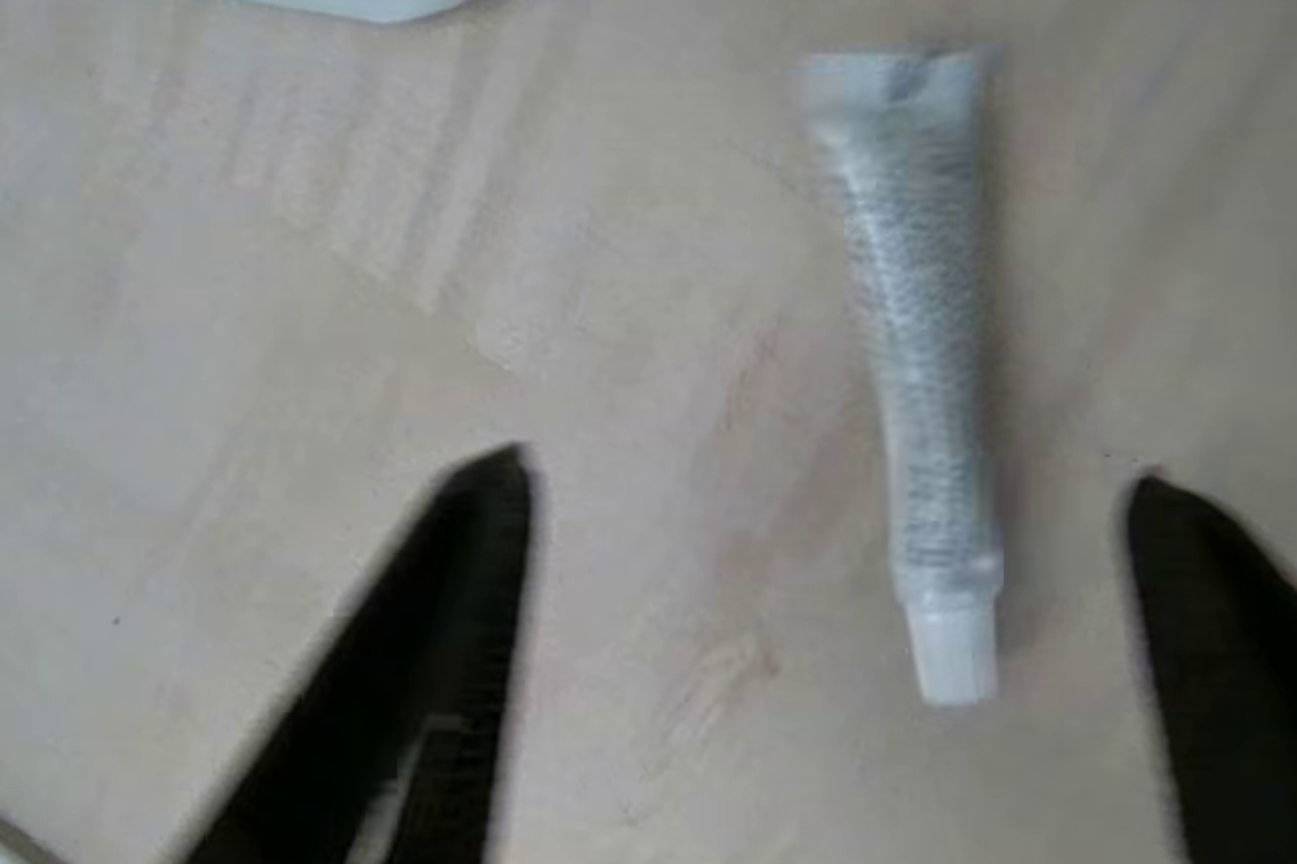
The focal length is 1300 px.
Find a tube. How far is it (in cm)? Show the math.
Pixel: (926, 358)
Endpoints: (894, 52), (911, 653)
Size in pixels = sqrt((911 - 894)^2 + (653 - 52)^2) = 601 px
Real size: about 7.0 cm
Distance = focal length * real size / size in pixels = 1300 * 7.0 / 601 = 15.1 cm
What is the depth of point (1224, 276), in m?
0.141
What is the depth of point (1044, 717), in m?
0.158
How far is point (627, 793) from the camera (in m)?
0.175
